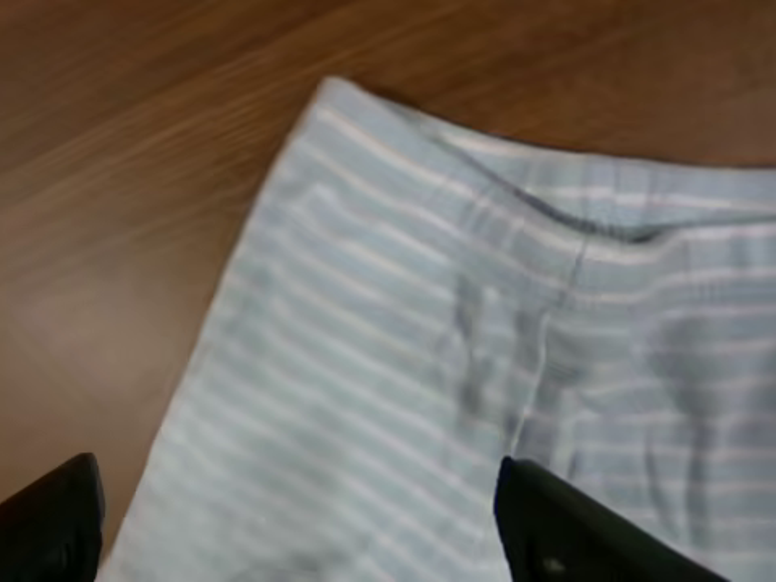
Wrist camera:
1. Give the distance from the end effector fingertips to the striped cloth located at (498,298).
The gap from the gripper tips to the striped cloth located at (498,298) is around 91 mm.
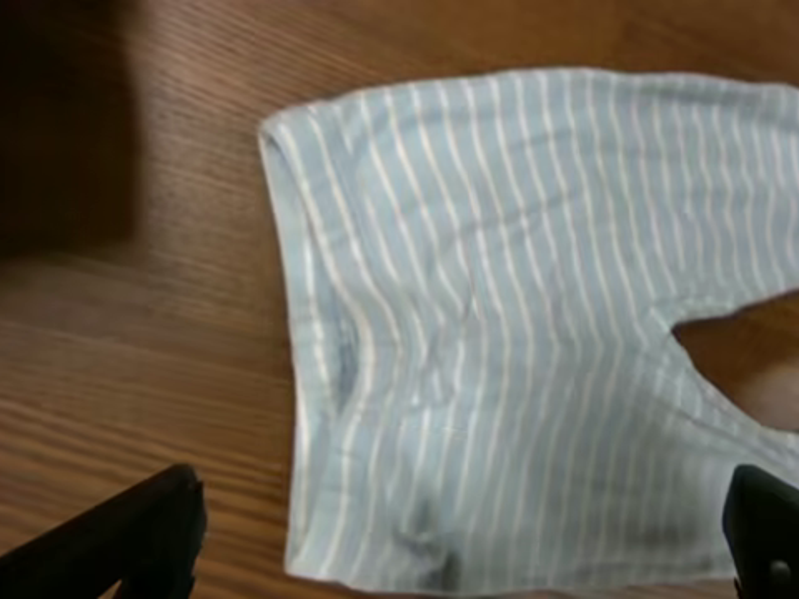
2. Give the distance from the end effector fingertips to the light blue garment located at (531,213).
The gap from the gripper tips to the light blue garment located at (531,213) is around 149 mm.
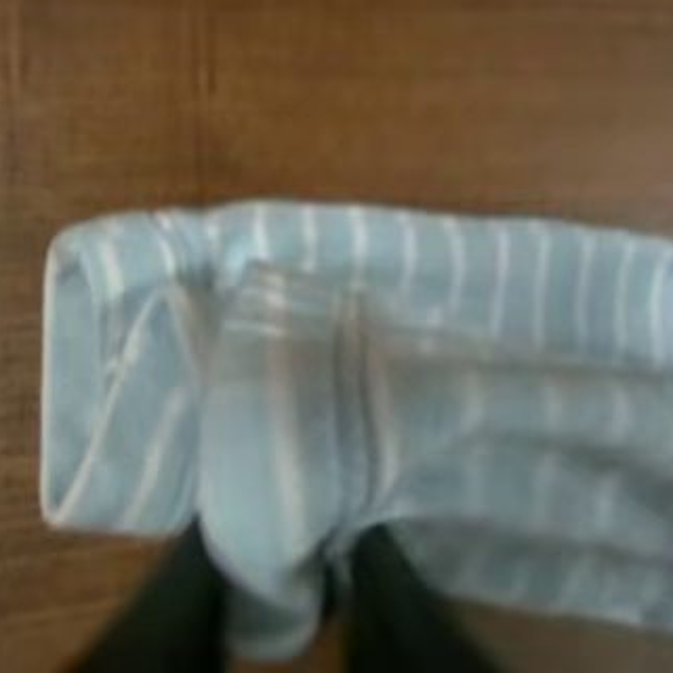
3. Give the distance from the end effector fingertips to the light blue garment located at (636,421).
The gap from the gripper tips to the light blue garment located at (636,421) is around 82 mm.
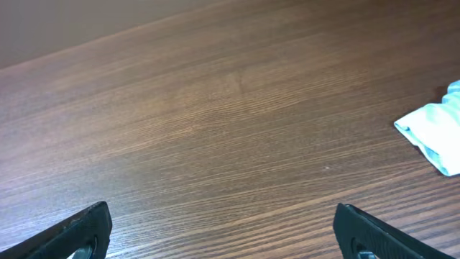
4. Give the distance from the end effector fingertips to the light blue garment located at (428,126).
The gap from the gripper tips to the light blue garment located at (428,126) is around 232 mm.
